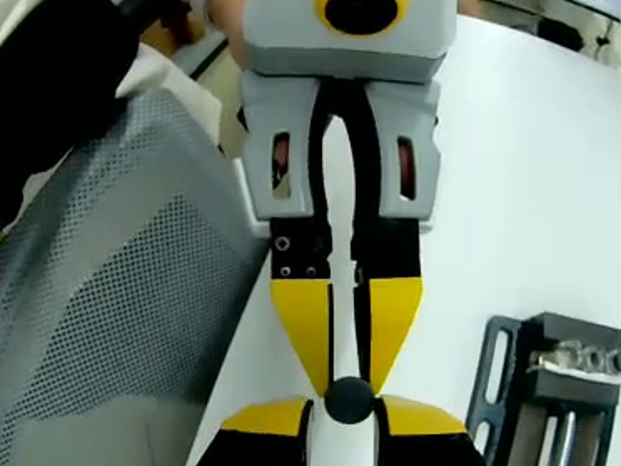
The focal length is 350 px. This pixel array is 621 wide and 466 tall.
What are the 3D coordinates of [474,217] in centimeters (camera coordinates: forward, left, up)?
(28.9, -14.5, 1.3)

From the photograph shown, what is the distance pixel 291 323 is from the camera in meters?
0.124

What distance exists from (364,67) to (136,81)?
0.161 m

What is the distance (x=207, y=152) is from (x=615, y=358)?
0.322 m

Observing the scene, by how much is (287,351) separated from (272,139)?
173mm

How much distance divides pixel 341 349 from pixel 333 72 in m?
0.191

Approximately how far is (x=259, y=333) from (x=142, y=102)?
0.184m

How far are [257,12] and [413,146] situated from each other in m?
0.076

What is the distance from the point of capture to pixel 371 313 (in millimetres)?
125

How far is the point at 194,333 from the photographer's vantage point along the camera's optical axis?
10.55 inches

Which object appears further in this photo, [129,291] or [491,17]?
[491,17]

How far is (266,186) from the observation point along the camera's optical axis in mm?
125

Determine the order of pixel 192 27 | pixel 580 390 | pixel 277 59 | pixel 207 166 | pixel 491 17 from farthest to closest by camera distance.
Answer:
pixel 491 17
pixel 192 27
pixel 207 166
pixel 580 390
pixel 277 59

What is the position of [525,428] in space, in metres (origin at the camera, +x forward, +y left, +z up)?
(0.179, -0.141, -0.132)

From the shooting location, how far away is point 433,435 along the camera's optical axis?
77mm

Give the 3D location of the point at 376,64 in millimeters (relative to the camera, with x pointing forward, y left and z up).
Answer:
(120, -24, 63)

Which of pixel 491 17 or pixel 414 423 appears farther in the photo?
pixel 491 17

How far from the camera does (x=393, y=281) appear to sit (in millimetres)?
126

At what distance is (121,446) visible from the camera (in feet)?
0.679

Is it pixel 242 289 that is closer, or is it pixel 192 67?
pixel 242 289

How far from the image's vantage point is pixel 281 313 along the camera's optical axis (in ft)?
0.407

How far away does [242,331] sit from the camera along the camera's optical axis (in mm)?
261

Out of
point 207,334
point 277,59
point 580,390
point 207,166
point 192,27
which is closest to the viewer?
point 277,59
